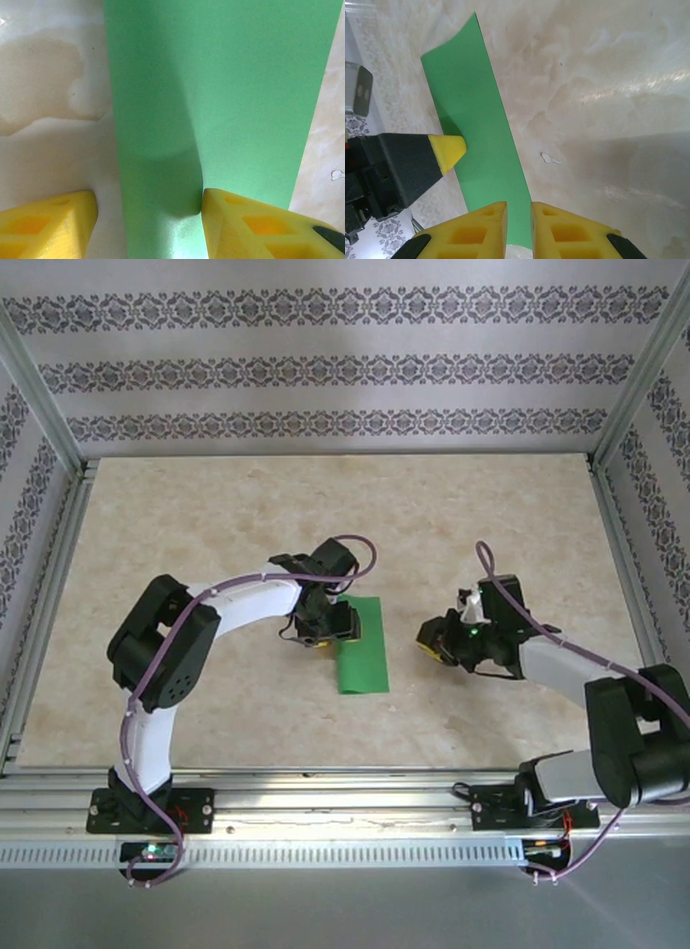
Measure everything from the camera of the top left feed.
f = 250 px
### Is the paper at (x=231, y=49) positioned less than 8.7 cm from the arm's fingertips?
yes

